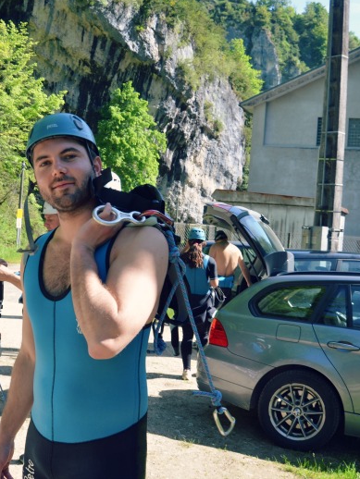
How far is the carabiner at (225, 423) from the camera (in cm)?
177.7
